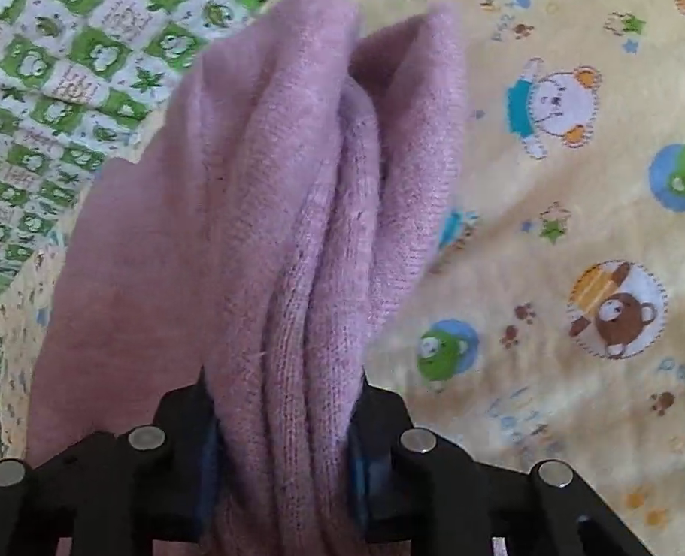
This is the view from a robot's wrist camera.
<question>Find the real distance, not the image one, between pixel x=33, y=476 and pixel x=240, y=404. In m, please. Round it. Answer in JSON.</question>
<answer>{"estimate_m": 0.04}</answer>
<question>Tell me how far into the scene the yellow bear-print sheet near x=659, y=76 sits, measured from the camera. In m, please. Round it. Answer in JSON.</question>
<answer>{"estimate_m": 0.11}</answer>
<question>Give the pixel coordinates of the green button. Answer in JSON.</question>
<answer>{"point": null}</answer>
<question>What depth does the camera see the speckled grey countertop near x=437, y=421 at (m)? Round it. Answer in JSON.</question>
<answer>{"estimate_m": null}</answer>
